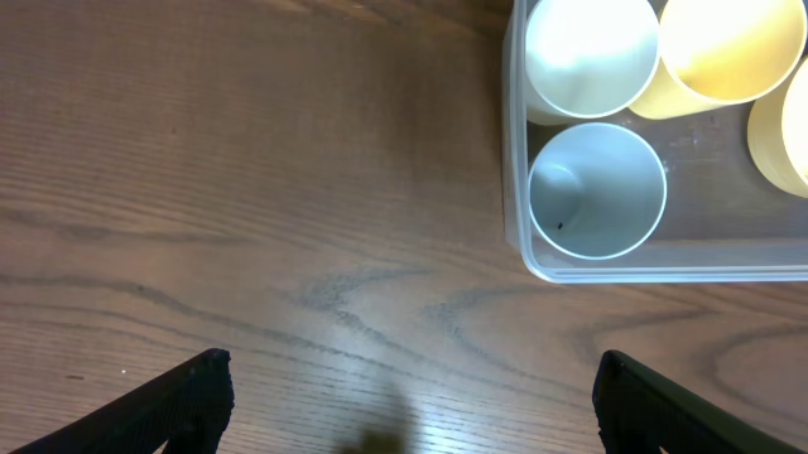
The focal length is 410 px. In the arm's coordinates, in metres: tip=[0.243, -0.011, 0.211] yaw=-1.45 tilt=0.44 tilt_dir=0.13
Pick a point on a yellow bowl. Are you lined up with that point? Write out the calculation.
Yellow bowl: pixel (778, 119)
Going straight down, the gripper lands at: (406, 267)
Gap right in the picture ≈ 0.243 m
Gap up in the picture ≈ 0.104 m
Picture right, in the arm's axes = (cos(yaw), sin(yaw)) = (cos(-1.45), sin(-1.45)) = (0.121, -0.993)
Picture up, in the arm's axes = (-sin(yaw), cos(yaw)) = (0.993, 0.121)
Move = gap right * picture right + gap up * picture up = 0.243 * (0.121, -0.993) + 0.104 * (0.993, 0.121) = (0.133, -0.229) m
New position = tip + move = (0.243, -0.011) + (0.133, -0.229) = (0.376, -0.240) m
Length of the move = sqrt(0.133^2 + (-0.229)^2) = 0.265 m
Lined up (within 0.02 m)? 0.265 >= 0.02, so no
